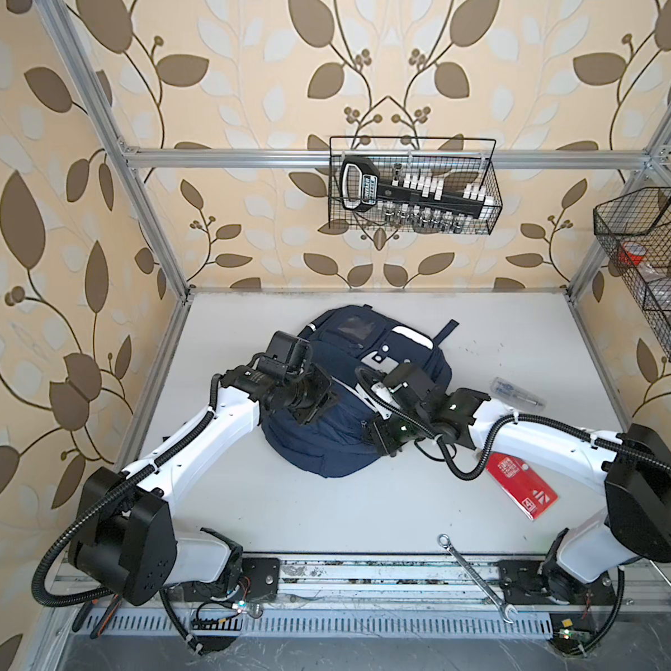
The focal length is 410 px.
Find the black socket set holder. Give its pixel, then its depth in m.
(362, 187), 0.876 m
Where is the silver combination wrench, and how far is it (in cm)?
(444, 541), 79.9 cm
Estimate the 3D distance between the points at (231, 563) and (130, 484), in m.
0.324
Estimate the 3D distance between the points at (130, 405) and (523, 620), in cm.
95.2
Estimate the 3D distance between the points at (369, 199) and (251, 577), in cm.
78.4
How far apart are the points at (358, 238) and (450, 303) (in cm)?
33.6
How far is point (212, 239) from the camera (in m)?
1.138
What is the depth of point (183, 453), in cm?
47.7
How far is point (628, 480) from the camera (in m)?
0.431
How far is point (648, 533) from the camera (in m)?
0.438
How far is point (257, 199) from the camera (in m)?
1.037
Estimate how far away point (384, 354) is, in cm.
98.4
